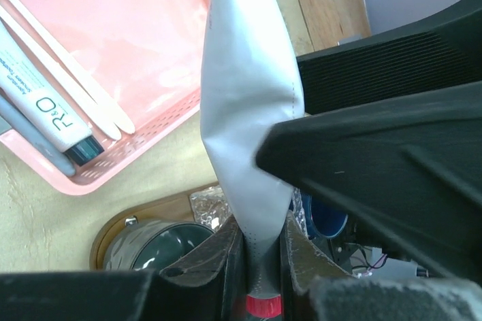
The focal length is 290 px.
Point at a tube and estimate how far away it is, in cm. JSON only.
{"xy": [30, 92], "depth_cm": 24.3}
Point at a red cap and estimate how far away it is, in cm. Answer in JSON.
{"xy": [264, 309], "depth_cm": 11.9}
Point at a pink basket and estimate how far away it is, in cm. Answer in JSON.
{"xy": [134, 40], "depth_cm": 33.0}
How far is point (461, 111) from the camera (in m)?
0.06
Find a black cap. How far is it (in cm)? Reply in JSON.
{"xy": [86, 149], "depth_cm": 27.0}
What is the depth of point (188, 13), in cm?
37.8
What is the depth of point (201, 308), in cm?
4.9
